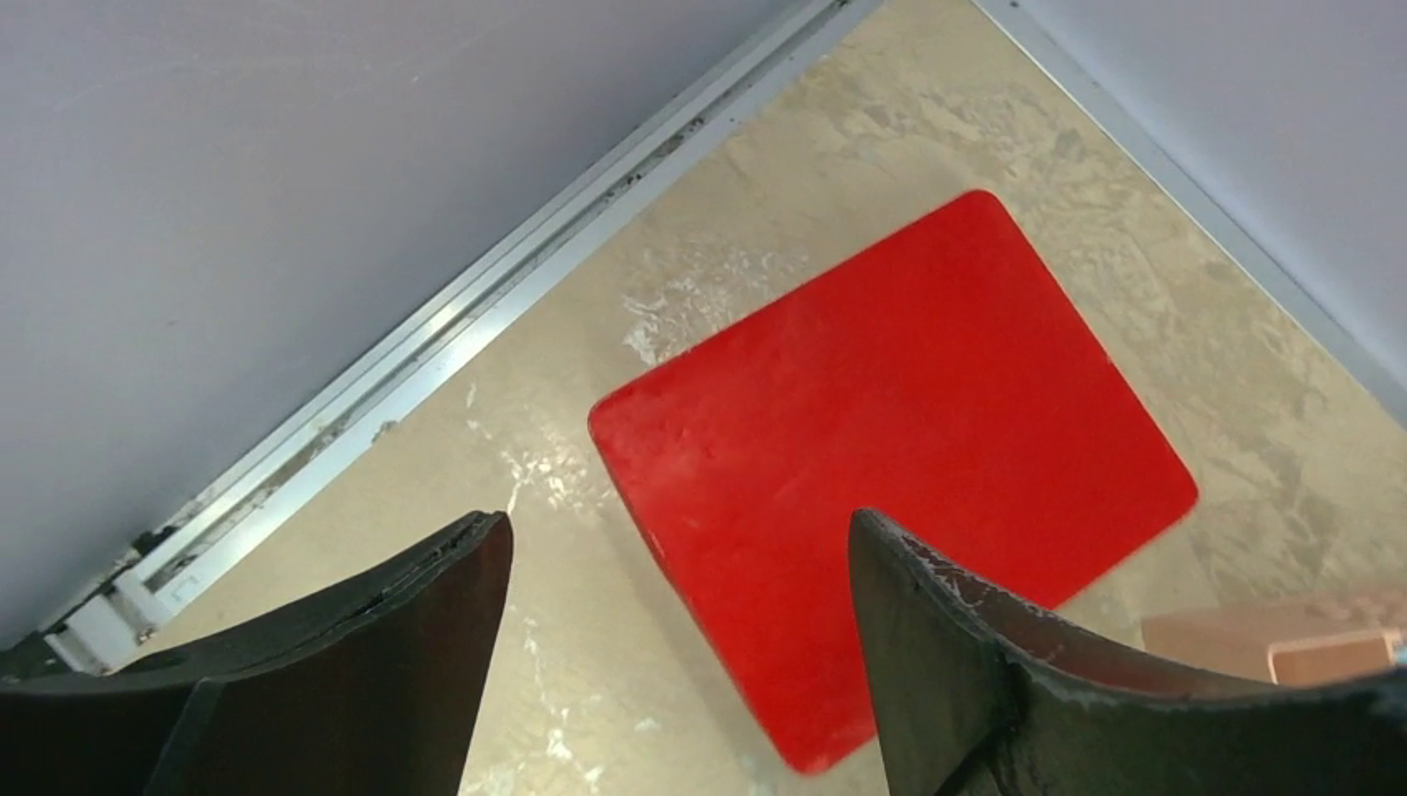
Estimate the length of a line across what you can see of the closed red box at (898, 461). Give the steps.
Physical span ≈ 24.7 cm
Endpoints: (687, 602), (1090, 334)
Span in the image = sqrt((1090 - 687)^2 + (602 - 334)^2) = 484 px
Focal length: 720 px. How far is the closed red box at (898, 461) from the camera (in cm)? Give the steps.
Distance from the camera = focal length * physical span / span in the image = 720 * 24.7 / 484 = 36.7 cm
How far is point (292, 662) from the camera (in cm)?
7.1
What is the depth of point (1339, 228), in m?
0.428
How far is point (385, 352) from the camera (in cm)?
42.2
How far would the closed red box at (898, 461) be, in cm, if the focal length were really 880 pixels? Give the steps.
Distance from the camera = focal length * physical span / span in the image = 880 * 24.7 / 484 = 44.9 cm
